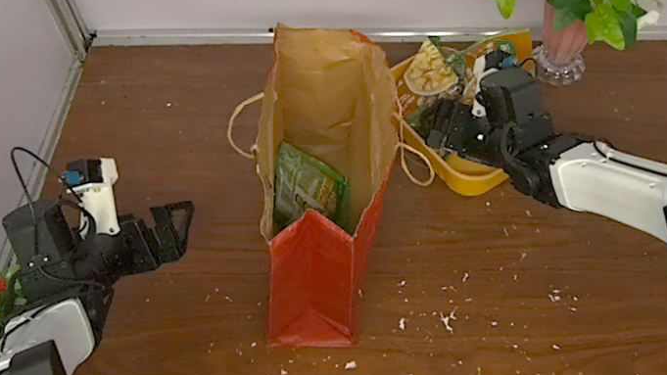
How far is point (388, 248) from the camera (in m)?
0.982
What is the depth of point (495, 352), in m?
0.887
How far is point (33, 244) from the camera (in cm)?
69.7
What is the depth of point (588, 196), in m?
0.691
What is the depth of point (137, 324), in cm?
93.0
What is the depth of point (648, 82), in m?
1.180
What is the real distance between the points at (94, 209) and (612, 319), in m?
0.656
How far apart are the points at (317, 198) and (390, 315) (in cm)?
18.9
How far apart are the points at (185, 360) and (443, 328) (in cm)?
32.6
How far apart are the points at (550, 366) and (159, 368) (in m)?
0.485
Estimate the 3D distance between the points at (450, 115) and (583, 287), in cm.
29.2
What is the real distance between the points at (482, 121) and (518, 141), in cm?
10.8
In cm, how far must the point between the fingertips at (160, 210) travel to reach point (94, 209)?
11.2
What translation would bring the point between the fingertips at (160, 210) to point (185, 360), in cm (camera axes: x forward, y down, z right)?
-3.1, 18.3, 4.1
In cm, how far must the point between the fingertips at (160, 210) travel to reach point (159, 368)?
19.5
